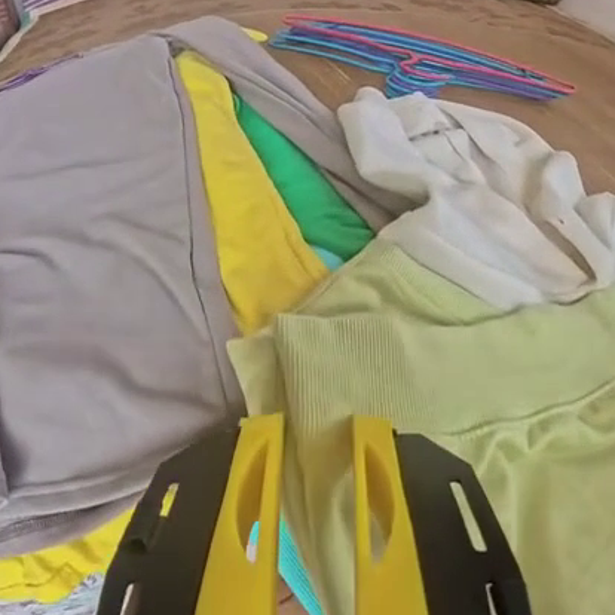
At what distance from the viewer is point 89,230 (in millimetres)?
348

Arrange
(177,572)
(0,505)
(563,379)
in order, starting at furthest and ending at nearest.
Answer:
(563,379), (0,505), (177,572)

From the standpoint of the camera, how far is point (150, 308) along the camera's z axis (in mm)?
300

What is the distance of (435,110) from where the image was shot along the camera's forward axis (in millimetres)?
527

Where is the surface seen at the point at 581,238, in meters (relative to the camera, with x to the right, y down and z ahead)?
(0.282, -0.087, 0.388)

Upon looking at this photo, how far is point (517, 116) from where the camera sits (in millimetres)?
655

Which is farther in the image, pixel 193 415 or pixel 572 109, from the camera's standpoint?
pixel 572 109

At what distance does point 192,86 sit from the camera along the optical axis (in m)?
0.443

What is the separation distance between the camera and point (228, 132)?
413 millimetres

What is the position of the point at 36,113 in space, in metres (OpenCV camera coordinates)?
(-0.368, -0.288, 0.496)

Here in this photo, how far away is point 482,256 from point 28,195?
434 millimetres

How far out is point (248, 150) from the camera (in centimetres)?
41.1

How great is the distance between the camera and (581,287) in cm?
35.5

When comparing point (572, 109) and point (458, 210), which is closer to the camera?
point (458, 210)

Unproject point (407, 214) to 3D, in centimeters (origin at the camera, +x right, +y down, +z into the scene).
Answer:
(8.1, -7.8, 34.1)

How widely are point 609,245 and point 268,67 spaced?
0.439 m

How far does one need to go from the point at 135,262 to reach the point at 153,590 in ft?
0.978

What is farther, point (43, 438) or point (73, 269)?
point (73, 269)

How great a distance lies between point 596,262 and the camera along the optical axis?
370 mm

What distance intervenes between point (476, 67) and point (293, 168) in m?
0.465

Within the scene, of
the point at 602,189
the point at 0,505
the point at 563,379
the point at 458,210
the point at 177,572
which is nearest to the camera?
the point at 177,572

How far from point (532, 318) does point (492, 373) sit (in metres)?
0.074

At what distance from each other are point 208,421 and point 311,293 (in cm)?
12.4
